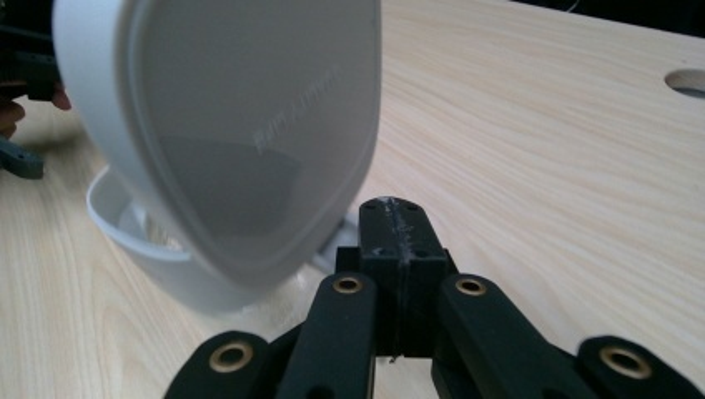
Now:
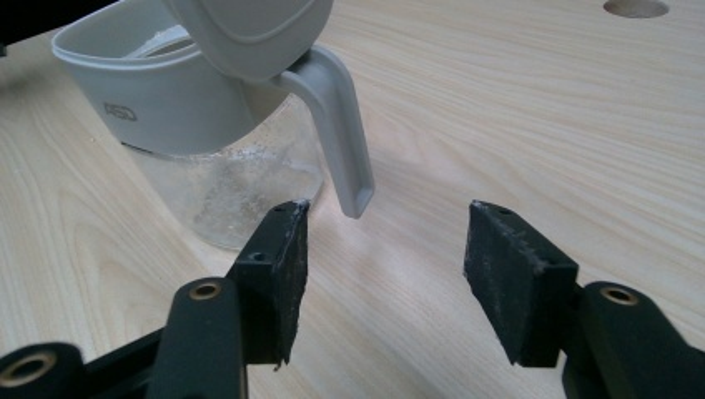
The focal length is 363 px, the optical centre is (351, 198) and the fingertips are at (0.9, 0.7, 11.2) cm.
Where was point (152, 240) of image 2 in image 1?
[174, 336]
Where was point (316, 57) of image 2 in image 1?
[347, 224]
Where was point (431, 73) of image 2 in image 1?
[470, 154]
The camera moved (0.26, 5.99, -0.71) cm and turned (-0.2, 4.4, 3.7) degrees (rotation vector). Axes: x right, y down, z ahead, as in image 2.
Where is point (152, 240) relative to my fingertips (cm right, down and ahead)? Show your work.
Same point in image 1: (174, 336)
Lens distortion: small
Without the rotation = (174, 336) rotated by (0.2, -4.4, -3.7) degrees = (148, 353)
Parallax in y = 353 − 240 = 113 px
Pixels from centre = 353 − 198 = 155 px
Depth = (focal length × move down − pixels from centre × move ahead) / parallax = (363 × 5.99 − 155 × (-0.71)) / 113 = (2174.37 − (-110.05)) / 113 = 2284.42 / 113 = 20.2 cm
Right of the camera = (x − centre x) × depth / focal length = (152 − 351) × 20.2 / 363 = -11.1 cm
Down from the camera = (y − centre y) × depth / focal length = (240 − 198) × 20.2 / 363 = 2.3 cm
Offset = (right, down, depth) − fingertips = (-11.1, 2.3, 20.2) − (0.9, 0.7, 11.2) = (-12.0, 1.6, 9.0) cm
If I closed now, would that point be between the fingertips? no
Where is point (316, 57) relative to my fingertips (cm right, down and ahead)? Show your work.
Same point in image 1: (347, 224)
Lens distortion: small
Without the rotation = (347, 224) rotated by (0.2, -4.4, -3.7) degrees = (321, 224)
Parallax in y = 224 − 57 = 167 px
Pixels from centre = 224 − 198 = 26 px
Depth = (focal length × move down − pixels from centre × move ahead) / parallax = (363 × 5.99 − 26 × (-0.71)) / 167 = (2174.37 − (-18.46)) / 167 = 2192.83 / 167 = 13.1 cm
Right of the camera = (x − centre x) × depth / focal length = (316 − 351) × 13.1 / 363 = -1.3 cm
Down from the camera = (y − centre y) × depth / focal length = (57 − 198) × 13.1 / 363 = -5.1 cm
Offset = (right, down, depth) − fingertips = (-1.3, -5.1, 13.1) − (0.9, 0.7, 11.2) = (-2.2, -5.8, 1.9) cm
If I closed now, would that point be between the fingertips? no
